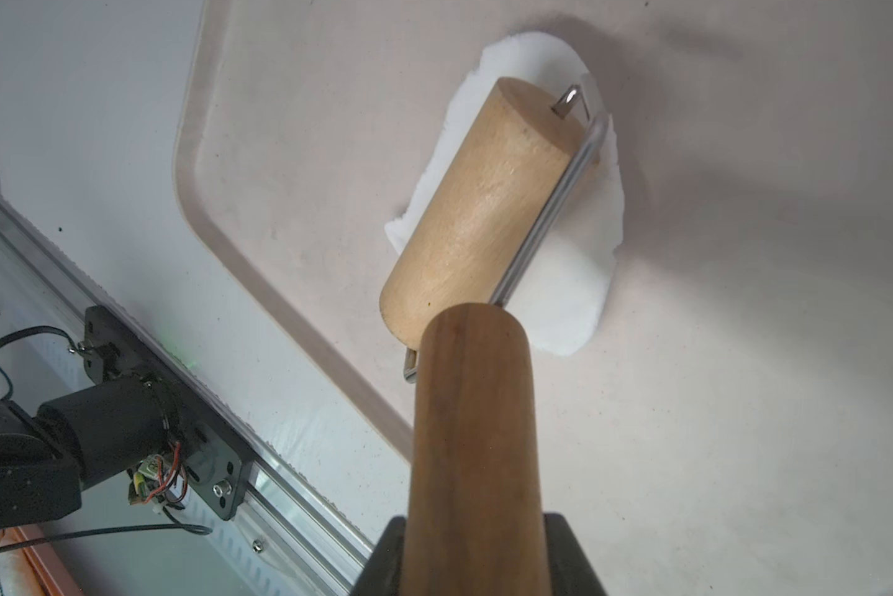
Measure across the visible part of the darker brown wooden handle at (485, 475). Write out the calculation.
Physical span ≈ 2.4 cm
Edge pixels: (412, 475), (538, 475)
Apparent span = 538 - 412 = 126 px
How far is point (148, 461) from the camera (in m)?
0.328
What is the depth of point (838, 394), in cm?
14.1
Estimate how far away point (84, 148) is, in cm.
32.2
